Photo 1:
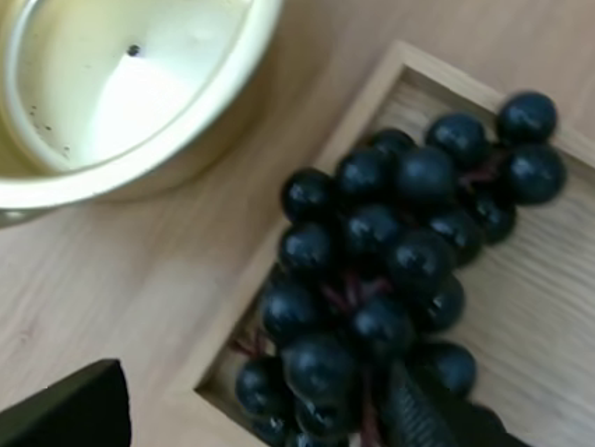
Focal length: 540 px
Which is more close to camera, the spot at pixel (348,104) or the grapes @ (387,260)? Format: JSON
{"answer": "grapes @ (387,260)"}
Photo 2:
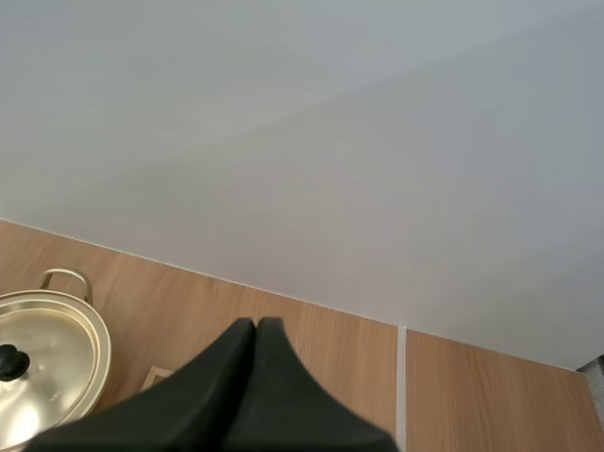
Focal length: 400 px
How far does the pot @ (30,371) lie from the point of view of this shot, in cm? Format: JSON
{"answer_cm": 36.4}
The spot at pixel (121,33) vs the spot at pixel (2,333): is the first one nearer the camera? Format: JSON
{"answer": true}
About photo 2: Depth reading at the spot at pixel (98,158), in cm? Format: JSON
{"answer_cm": 43.7}
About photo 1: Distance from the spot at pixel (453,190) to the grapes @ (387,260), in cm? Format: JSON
{"answer_cm": 3.1}
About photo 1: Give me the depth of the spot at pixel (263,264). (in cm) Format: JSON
{"answer_cm": 20.0}
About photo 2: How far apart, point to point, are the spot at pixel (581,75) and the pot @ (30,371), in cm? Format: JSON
{"answer_cm": 52.2}
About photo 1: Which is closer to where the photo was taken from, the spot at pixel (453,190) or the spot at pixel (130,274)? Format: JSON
{"answer": "spot at pixel (453,190)"}
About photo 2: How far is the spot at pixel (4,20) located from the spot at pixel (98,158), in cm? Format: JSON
{"answer_cm": 14.4}
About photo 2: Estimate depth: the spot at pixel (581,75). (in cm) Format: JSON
{"answer_cm": 28.7}
